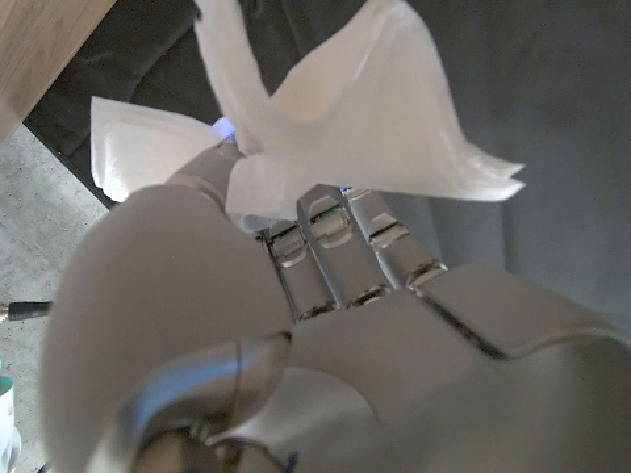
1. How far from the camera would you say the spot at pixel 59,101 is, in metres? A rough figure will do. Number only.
0.59
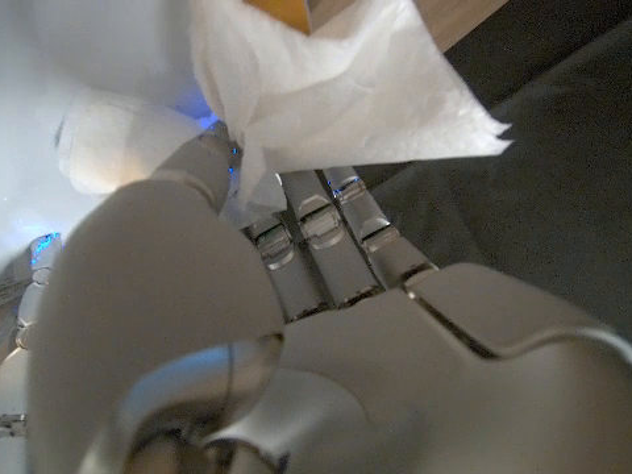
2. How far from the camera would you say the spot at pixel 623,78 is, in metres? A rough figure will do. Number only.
0.28
